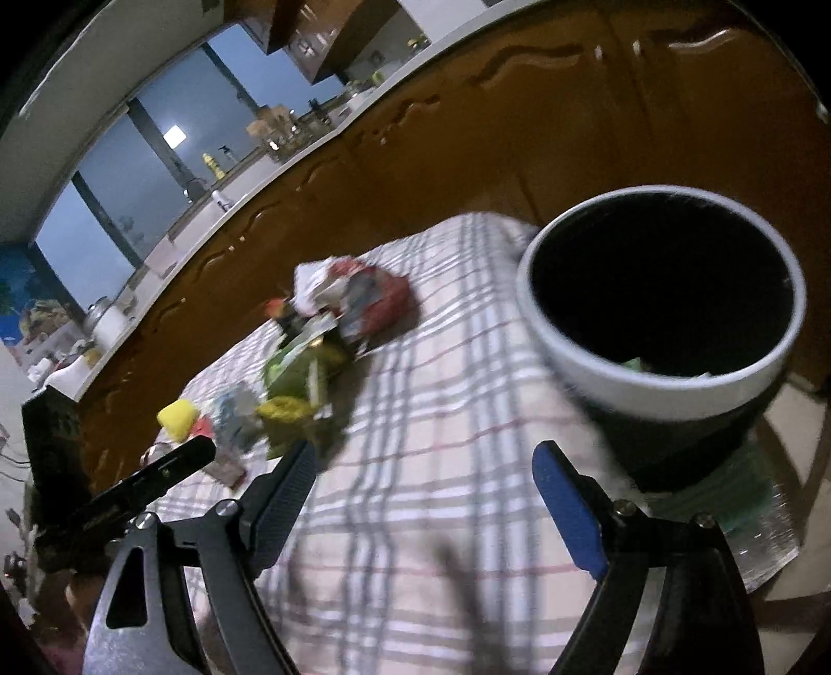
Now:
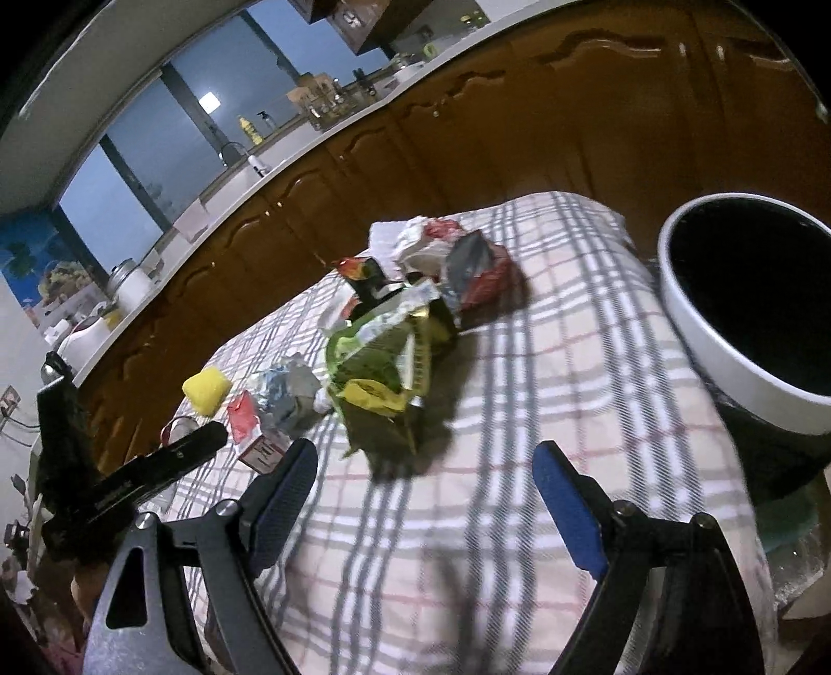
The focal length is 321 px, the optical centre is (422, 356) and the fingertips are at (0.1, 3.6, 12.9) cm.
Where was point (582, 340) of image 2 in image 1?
[452, 351]
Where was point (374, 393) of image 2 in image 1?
[284, 408]
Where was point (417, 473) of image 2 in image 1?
[322, 469]
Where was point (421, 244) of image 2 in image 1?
[327, 283]
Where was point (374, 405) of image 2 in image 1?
[278, 416]
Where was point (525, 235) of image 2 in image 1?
[428, 262]
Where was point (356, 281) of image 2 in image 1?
[279, 318]
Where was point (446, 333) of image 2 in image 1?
[342, 356]
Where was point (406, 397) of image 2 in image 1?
[314, 410]
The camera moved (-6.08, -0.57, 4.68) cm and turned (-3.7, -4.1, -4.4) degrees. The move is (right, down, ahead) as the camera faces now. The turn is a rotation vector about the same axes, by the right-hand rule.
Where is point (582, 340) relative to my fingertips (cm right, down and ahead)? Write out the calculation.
Same point in image 1: (452, 351)
Lens distortion: too large to triangulate
Depth by eye ≈ 18.0 cm
Right of the camera ≈ 9.9 cm
Down from the camera ≈ -1.0 cm
Offset = (right, down, depth) − fingertips = (9.9, -1.0, 18.0) − (0.1, 3.6, 12.9) = (9.8, -4.6, 5.1) cm
Is that point where the fingertips would close? no
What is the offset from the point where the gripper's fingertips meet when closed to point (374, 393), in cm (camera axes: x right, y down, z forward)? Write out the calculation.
Same point in image 1: (284, 408)
Lens distortion: too large to triangulate
Depth by eye ≈ 18.6 cm
Right of the camera = (x − centre x) × depth / focal length = (374 − 422) × 18.6 / 321 = -2.8 cm
Down from the camera = (y − centre y) × depth / focal length = (393 − 356) × 18.6 / 321 = 2.1 cm
Offset = (right, down, depth) − fingertips = (-2.8, 2.1, 18.6) − (0.1, 3.6, 12.9) = (-2.9, -1.5, 5.7) cm
Is that point where the fingertips would close? no
